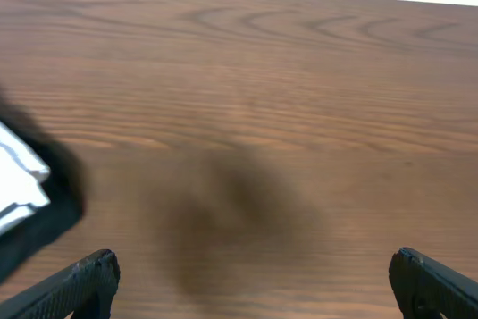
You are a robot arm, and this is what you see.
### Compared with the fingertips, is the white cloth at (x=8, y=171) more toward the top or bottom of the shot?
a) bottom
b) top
b

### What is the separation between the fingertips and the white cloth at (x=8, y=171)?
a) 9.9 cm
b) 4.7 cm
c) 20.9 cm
c

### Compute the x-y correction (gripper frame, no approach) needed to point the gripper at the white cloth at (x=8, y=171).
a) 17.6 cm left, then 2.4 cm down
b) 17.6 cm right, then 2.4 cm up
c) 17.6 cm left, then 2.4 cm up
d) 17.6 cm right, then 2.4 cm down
a

